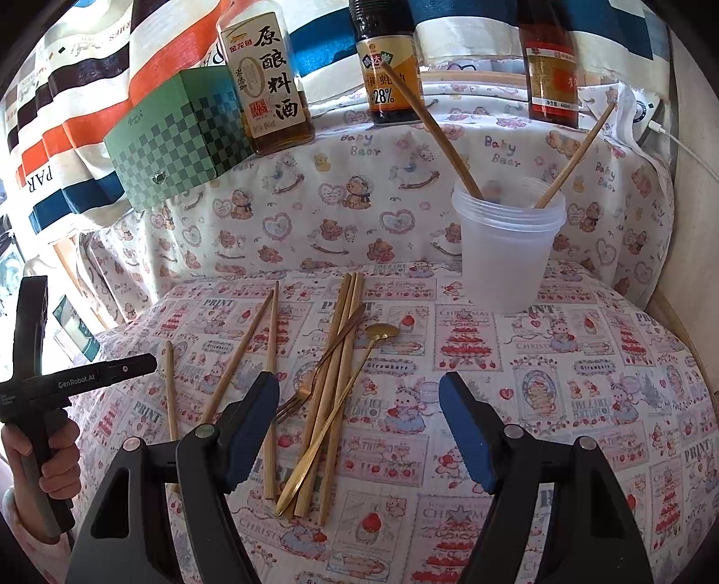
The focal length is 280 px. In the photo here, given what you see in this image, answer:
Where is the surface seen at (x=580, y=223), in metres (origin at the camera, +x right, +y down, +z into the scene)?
(0.243, -0.088, 0.222)

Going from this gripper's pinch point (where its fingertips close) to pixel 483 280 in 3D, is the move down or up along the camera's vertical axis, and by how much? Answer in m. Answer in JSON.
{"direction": "up", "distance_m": 0.056}

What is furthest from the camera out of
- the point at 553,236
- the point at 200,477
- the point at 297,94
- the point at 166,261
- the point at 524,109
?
the point at 166,261

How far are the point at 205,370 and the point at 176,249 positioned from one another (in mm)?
209

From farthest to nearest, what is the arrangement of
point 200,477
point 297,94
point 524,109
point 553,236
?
point 524,109, point 297,94, point 553,236, point 200,477

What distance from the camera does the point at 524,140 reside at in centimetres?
18.6

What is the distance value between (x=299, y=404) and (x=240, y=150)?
0.281 metres

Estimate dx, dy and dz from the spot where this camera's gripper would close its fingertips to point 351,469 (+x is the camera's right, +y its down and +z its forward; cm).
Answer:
(-0.6, 6.8, 2.2)

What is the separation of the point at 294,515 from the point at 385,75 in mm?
361

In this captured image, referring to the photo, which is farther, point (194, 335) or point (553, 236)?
point (194, 335)

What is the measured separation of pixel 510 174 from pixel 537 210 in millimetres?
85

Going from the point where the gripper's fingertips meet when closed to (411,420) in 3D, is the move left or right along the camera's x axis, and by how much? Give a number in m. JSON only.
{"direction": "right", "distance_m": 0.034}

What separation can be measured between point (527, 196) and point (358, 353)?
205 millimetres

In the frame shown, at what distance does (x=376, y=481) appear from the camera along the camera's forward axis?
142 millimetres

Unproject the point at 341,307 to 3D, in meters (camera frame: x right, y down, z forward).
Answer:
(-0.018, 0.004, 0.265)

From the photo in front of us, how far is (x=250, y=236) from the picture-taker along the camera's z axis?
304mm

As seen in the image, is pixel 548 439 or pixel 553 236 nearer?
pixel 548 439

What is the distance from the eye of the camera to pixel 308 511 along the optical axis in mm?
132

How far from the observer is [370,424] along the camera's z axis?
174 mm

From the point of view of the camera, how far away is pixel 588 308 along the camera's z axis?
201 millimetres

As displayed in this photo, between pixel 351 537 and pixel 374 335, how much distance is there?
15.6 cm

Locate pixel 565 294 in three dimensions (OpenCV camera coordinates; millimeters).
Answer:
(208, -8, 221)

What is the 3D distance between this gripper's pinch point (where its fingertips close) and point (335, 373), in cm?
8.2

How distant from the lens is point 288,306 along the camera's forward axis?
0.940ft

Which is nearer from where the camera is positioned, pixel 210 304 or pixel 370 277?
pixel 370 277

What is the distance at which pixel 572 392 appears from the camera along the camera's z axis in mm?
150

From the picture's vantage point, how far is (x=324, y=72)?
23.3 cm
